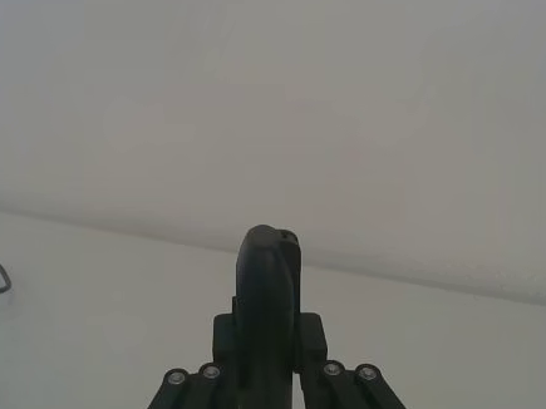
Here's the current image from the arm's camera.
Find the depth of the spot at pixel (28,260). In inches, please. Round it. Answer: 21 inches
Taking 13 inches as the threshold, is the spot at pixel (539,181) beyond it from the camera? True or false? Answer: true
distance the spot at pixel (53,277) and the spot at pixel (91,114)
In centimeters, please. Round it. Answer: 20 centimeters
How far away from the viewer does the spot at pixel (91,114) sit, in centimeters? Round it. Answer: 57 centimeters
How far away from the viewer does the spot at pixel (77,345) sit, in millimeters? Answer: 395 millimeters
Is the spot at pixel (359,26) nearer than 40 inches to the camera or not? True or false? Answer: true
